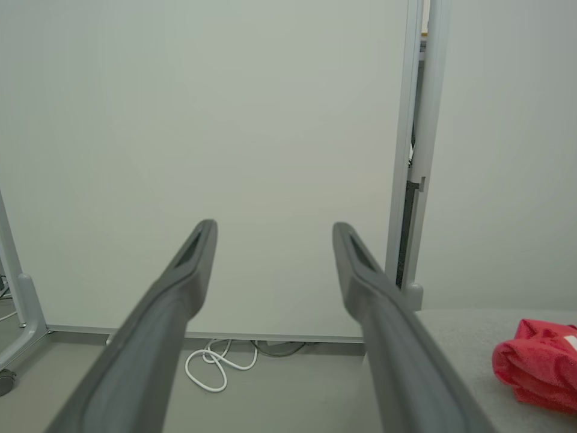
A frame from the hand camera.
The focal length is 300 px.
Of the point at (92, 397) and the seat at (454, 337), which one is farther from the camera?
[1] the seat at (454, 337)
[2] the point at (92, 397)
1
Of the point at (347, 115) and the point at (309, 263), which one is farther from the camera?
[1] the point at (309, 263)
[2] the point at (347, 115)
1
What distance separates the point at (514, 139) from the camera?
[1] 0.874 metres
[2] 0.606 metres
2
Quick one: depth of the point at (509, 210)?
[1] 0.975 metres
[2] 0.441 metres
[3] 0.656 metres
3
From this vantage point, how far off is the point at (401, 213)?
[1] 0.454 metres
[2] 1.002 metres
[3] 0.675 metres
3
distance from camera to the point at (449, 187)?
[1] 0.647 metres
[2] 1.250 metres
1
